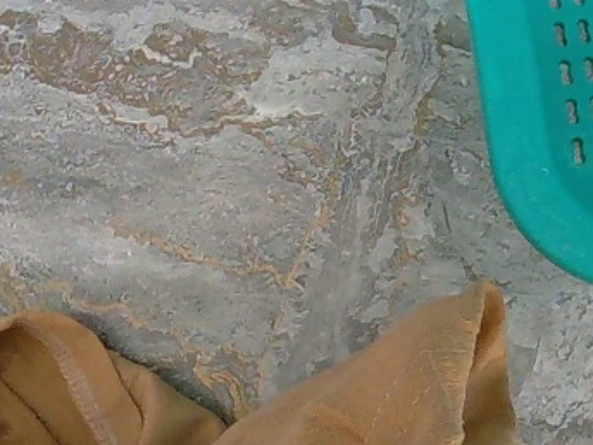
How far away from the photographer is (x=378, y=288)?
9.77 inches

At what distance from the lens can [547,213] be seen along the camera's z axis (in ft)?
0.465

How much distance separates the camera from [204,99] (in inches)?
10.50

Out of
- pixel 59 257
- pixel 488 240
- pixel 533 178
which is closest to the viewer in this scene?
pixel 533 178

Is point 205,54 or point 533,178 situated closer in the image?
point 533,178

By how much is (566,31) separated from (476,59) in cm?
12.4

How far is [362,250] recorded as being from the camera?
0.823 feet

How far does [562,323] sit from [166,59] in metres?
0.182

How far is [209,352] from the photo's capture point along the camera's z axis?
253mm

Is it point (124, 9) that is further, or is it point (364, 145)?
point (124, 9)

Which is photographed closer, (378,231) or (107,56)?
(378,231)

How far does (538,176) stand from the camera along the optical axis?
14.3 cm

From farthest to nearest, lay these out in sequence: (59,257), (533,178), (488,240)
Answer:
(59,257)
(488,240)
(533,178)

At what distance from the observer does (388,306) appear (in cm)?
24.7

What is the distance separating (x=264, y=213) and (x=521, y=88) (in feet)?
0.428

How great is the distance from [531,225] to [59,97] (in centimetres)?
20.2

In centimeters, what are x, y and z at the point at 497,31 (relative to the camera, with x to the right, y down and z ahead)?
(4.5, -4.2, 14.8)

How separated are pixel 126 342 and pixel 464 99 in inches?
6.20

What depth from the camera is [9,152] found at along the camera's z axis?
0.274m

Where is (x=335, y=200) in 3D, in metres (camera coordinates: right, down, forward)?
(0.015, -0.008, 0.255)

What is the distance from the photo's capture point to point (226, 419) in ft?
0.815

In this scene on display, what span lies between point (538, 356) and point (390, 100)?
0.360 feet

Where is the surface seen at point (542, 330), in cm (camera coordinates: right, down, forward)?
(8.9, 3.9, 23.8)
